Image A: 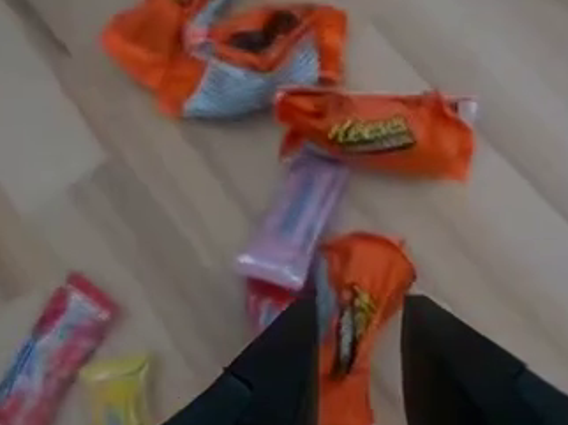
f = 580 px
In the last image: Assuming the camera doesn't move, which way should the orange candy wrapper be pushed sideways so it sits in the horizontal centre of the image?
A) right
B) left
B)
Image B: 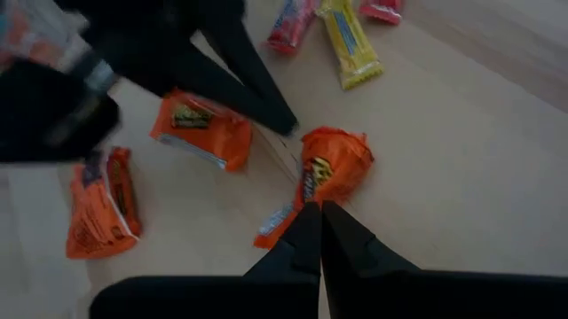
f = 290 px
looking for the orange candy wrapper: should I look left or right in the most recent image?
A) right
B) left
B)
